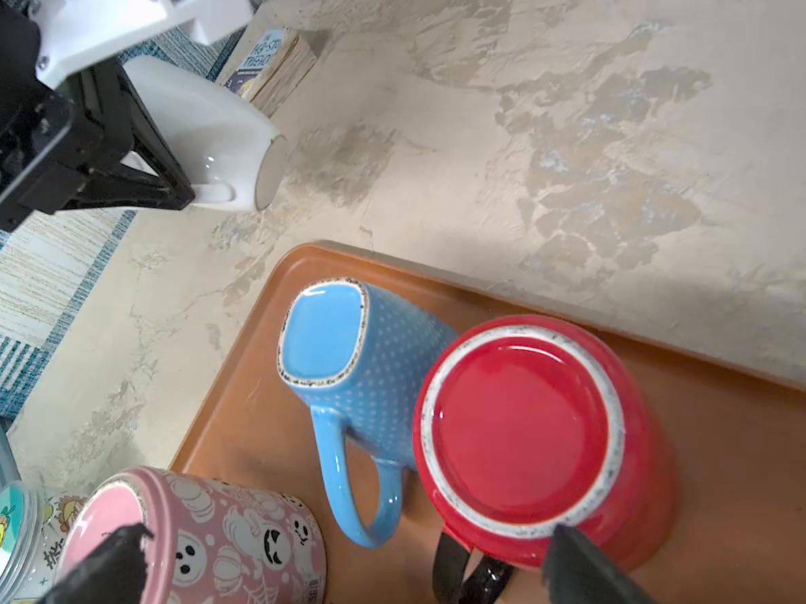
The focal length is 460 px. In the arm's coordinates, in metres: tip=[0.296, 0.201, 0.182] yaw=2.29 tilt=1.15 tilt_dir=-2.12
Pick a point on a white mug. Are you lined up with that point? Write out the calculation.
White mug: at (209, 133)
Spot straight below the gripper: (546, 591)
Offset right in the image ≈ -0.111 m
Offset up in the image ≈ 0.229 m
Image right, in the arm's axes = (cos(yaw), sin(yaw)) = (cos(2.29), sin(2.29)) = (-0.659, 0.752)
Image up, in the arm's axes = (-sin(yaw), cos(yaw)) = (-0.752, -0.659)
Move = offset right * image right + offset up * image up = -0.111 * (-0.659, 0.752) + 0.229 * (-0.752, -0.659) = (-0.099, -0.234) m
Target = tip + move = (0.296, 0.201) + (-0.099, -0.234) = (0.197, -0.033) m
Length of the move = sqrt((-0.099)^2 + (-0.234)^2) = 0.254 m
Lined up (within 0.02 m)? 0.254 >= 0.02, so no
